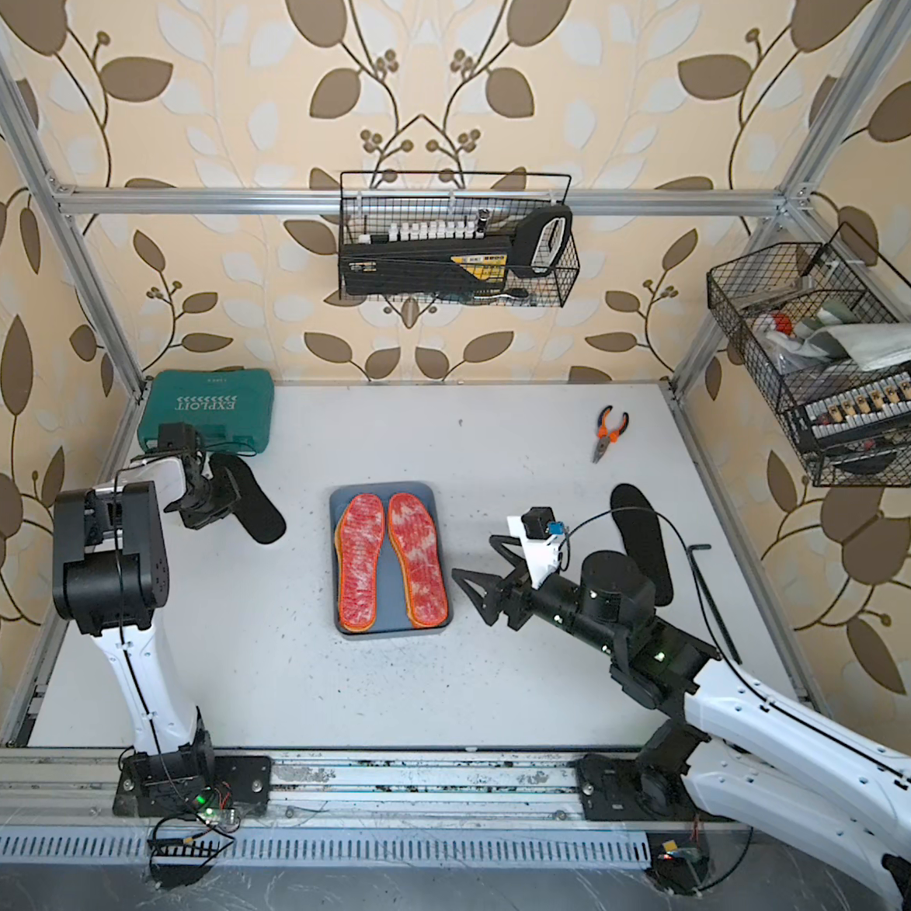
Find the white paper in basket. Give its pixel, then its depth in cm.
(869, 345), 65.3 cm
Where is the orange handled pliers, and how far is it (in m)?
(605, 435), 1.128 m
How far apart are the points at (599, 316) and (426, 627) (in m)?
0.687
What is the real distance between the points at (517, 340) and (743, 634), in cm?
65.0
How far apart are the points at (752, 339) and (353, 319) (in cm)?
67.1
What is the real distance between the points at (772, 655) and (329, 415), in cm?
86.7
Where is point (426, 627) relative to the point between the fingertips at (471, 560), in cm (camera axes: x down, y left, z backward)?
12.7, 4.8, -11.7
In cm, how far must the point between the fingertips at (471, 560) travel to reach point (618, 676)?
22.3
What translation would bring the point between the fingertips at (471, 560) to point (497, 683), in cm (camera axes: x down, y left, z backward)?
20.0, -5.4, -8.4
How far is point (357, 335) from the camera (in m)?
1.165
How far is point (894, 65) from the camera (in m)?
0.766
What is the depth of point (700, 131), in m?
0.861
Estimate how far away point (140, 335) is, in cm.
117.3
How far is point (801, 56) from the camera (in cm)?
79.0
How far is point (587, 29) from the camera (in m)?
0.768
